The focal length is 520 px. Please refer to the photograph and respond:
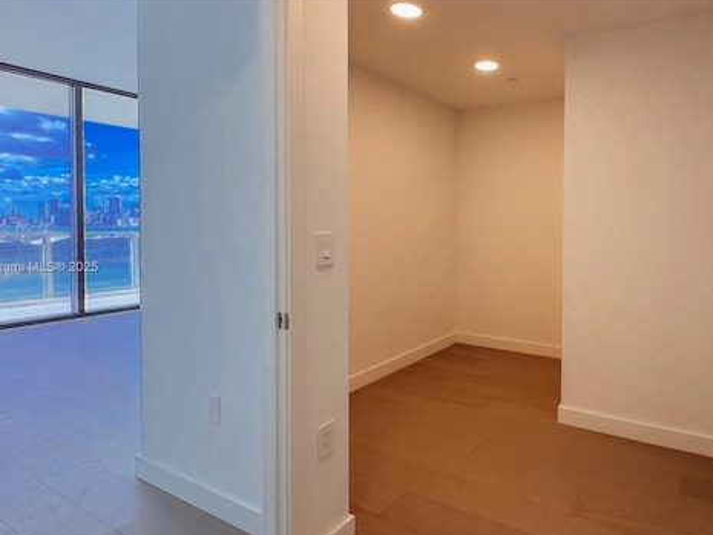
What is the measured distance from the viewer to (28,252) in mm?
6384

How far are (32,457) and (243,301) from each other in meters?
1.62

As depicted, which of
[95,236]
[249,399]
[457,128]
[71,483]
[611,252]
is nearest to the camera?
[249,399]

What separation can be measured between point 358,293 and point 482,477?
1763 mm

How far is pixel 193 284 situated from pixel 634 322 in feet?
7.81

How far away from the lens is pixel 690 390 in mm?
2737

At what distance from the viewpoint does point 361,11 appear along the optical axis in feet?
9.19

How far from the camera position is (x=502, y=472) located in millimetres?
2549

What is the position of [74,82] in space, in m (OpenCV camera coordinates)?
(-3.11, -2.05, 6.01)

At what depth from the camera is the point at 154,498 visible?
2360mm

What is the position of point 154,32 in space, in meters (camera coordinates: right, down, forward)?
(-0.89, -1.04, 2.38)

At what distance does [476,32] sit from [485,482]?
2470 millimetres

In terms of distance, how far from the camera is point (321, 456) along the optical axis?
1908mm

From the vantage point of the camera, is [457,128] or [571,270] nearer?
[571,270]

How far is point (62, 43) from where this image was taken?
4.59 m

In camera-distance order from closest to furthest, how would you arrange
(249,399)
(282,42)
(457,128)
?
1. (282,42)
2. (249,399)
3. (457,128)

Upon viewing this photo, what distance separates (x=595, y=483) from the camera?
2.42 m

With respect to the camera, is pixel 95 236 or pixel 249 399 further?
pixel 95 236

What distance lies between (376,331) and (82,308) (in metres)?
4.22

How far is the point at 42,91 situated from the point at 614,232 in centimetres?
616

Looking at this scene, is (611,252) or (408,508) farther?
(611,252)

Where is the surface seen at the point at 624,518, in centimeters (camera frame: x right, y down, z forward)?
(113, 106, 211)

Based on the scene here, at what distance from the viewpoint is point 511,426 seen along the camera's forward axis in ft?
10.3
